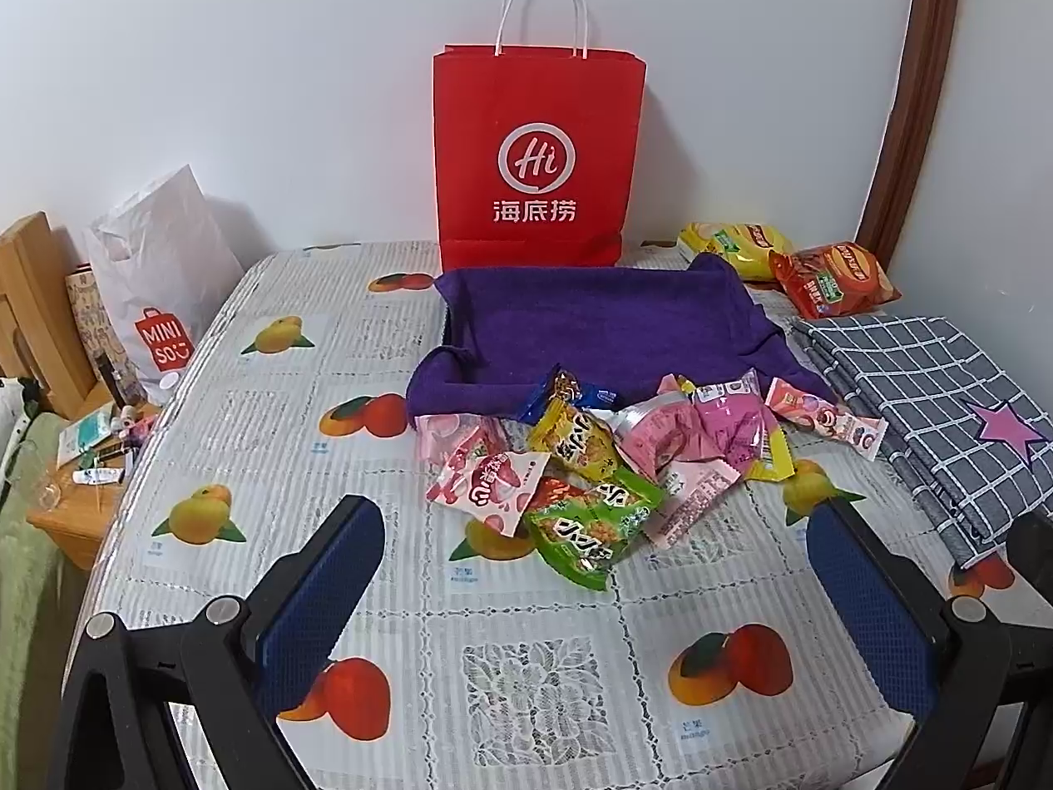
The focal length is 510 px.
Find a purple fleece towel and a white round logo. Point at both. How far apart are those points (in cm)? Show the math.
Purple fleece towel: at (621, 330), depth: about 54.4 cm
White round logo: at (533, 165), depth: about 53.7 cm
Difference in the image plane: about 20.7 cm
Depth difference = 54.4 - 53.7 = 0.7 cm
Total distance = sqrt(difference in the image plane^2 + depth difference^2) = sqrt(20.7^2 + 0.7^2) = 20.7 cm
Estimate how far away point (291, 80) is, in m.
0.51
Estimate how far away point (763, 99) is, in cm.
64.8
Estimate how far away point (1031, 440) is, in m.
0.40
